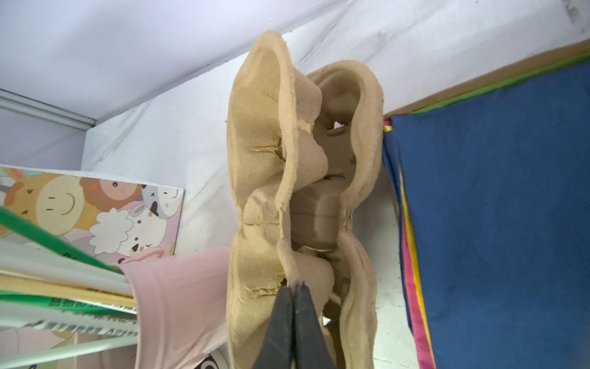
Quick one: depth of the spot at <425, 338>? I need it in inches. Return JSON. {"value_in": 4.3}
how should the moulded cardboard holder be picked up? pinch it gently by an edge so the cardboard doesn't get crushed.
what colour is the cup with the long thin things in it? light pink
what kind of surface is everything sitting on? it's a white surface with grey marble-like veins.
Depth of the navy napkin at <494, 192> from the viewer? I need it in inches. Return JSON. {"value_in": 4.1}
